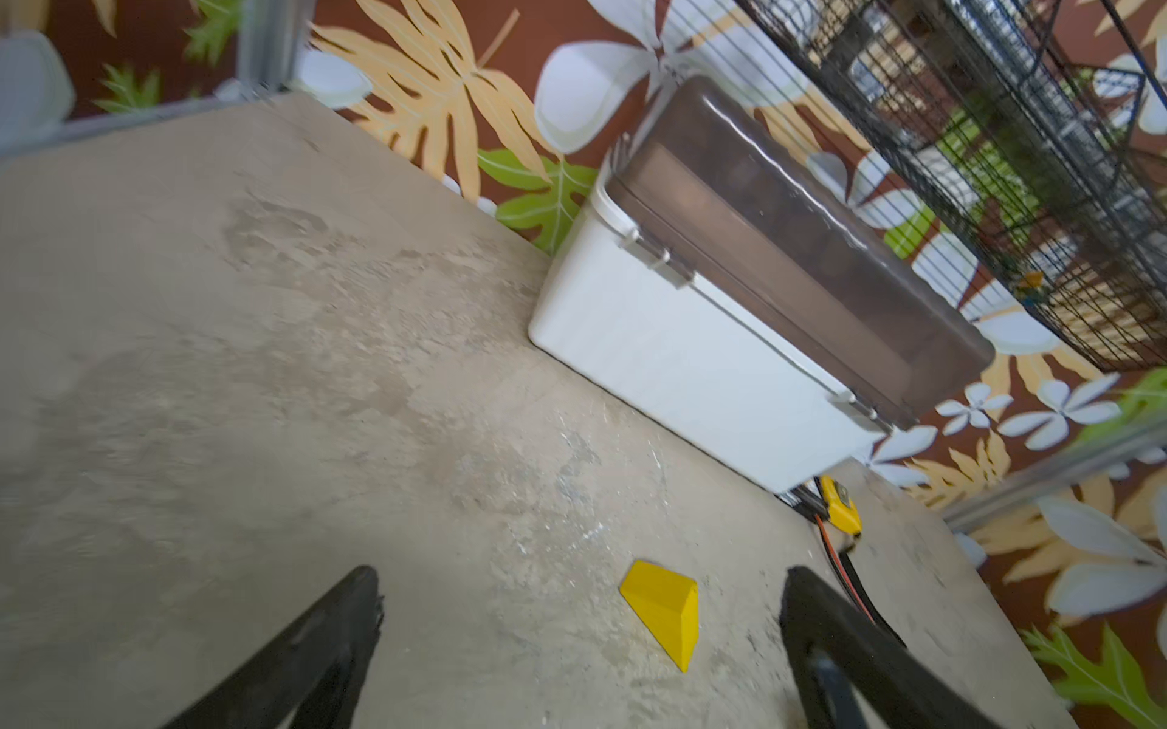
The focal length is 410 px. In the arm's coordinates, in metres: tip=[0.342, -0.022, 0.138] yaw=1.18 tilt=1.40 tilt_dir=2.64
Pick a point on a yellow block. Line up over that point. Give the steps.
Yellow block: at (658, 590)
Spot straight below the gripper: below the image
Offset right in the image ≈ 0.131 m
Offset up in the image ≈ 0.073 m
Image right, in the arm's axes = (cos(yaw), sin(yaw)) = (cos(1.18), sin(1.18)) = (0.381, 0.925)
Image up, in the arm's axes = (-sin(yaw), cos(yaw)) = (-0.925, 0.381)
Move = offset right × image right + offset up × image up = 0.131 × (0.381, 0.925) + 0.073 × (-0.925, 0.381) = (-0.018, 0.149) m
Goal = tip + move = (0.342, -0.022) + (-0.018, 0.149) = (0.324, 0.127) m
Length of the move = √((-0.018)² + 0.149²) = 0.150 m
Lined up to begin with (within 0.02 m)? 0.150 ≥ 0.02, so no
